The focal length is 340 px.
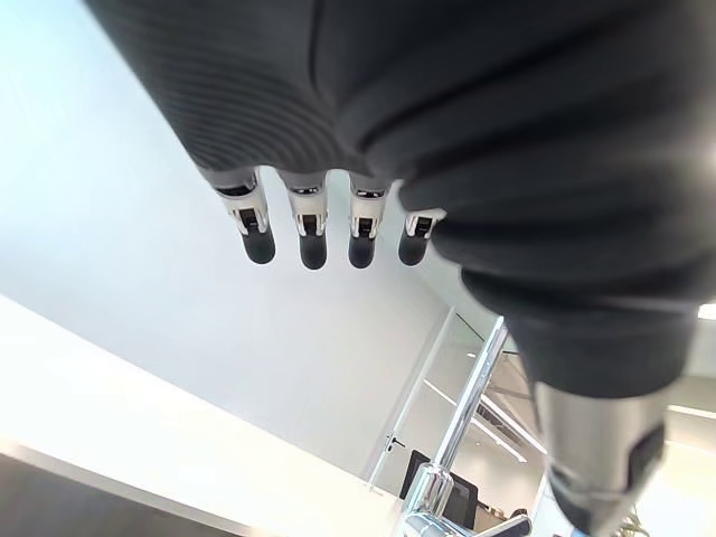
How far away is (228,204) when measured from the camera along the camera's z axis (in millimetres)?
130

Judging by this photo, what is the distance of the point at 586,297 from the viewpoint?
6.3cm

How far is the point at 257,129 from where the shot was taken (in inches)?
2.90

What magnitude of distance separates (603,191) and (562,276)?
16 mm

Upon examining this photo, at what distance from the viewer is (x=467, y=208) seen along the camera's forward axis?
0.064 m

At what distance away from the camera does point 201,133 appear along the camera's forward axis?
77 mm

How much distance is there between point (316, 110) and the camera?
0.067m

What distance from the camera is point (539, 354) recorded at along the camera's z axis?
0.079m

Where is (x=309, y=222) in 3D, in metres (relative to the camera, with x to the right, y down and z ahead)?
(-0.030, -0.028, 0.171)

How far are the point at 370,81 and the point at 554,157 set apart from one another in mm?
31

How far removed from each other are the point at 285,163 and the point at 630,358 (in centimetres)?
8.9

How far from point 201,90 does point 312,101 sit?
0.022m

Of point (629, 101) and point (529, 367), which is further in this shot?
point (529, 367)

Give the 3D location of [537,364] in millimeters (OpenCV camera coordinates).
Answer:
(41, 21, 83)

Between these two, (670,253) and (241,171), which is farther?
(241,171)

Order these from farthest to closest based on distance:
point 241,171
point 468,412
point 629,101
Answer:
1. point 468,412
2. point 241,171
3. point 629,101

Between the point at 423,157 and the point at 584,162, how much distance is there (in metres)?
0.025

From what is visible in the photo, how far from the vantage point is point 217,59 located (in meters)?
0.061

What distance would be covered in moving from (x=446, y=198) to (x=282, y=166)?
46 millimetres

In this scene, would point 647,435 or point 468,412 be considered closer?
point 647,435

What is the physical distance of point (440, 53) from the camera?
0.161 feet

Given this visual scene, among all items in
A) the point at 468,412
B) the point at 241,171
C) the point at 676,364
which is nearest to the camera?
the point at 676,364

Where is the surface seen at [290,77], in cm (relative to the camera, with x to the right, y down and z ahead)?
(-1.4, -3.7, 6.2)
